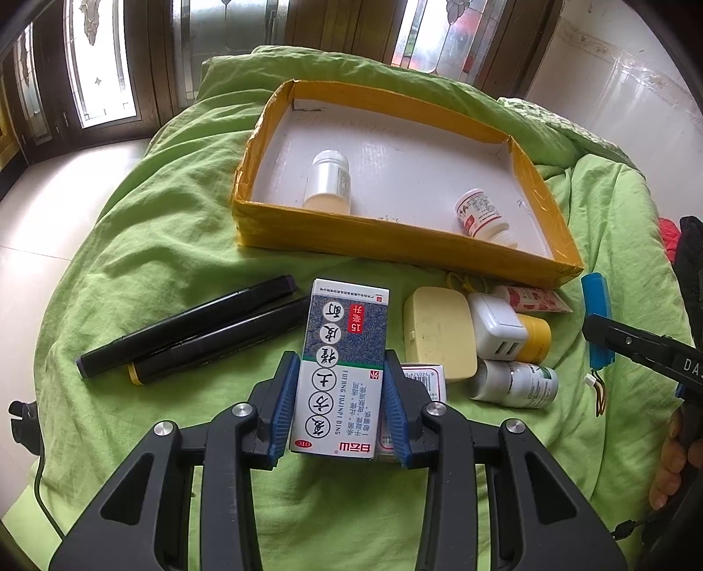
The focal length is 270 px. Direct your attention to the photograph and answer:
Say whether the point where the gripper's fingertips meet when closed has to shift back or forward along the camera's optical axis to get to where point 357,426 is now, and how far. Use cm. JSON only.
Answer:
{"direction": "back", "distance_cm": 3.4}

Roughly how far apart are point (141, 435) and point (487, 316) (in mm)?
218

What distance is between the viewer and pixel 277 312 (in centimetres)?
15.2

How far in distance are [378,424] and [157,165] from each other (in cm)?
26.3

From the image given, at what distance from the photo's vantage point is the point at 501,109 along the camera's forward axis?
0.987 feet

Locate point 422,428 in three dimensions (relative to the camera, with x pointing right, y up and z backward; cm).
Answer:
(2.6, -4.3, -7.3)

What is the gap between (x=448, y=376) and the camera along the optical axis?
0.471 feet

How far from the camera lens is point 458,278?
19.8 cm

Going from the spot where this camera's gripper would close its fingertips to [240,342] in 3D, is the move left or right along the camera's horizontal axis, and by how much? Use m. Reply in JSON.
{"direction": "left", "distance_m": 0.053}

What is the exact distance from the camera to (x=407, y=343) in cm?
16.2

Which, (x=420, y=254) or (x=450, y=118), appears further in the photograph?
(x=450, y=118)

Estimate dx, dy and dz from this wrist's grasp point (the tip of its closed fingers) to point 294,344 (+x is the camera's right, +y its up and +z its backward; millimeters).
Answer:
(-25, 3, -22)

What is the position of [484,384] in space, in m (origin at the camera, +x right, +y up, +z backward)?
(0.092, -0.060, -0.144)

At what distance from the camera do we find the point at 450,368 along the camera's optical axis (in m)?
0.146

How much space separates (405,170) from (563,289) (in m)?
0.211

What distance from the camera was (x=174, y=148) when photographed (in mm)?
197

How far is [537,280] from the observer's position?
0.194 m

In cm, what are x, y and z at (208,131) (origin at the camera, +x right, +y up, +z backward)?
(-13.2, 16.0, -21.9)

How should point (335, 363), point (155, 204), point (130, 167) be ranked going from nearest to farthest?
point (335, 363) < point (155, 204) < point (130, 167)

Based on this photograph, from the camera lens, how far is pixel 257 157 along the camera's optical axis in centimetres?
19.0

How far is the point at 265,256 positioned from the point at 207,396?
0.306ft

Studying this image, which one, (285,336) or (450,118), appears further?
(450,118)

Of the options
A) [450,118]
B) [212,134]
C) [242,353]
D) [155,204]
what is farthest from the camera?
[450,118]

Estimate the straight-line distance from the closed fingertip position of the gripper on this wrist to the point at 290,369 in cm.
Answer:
3.4

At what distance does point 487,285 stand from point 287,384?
18.2 centimetres

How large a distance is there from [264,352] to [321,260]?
0.071 metres
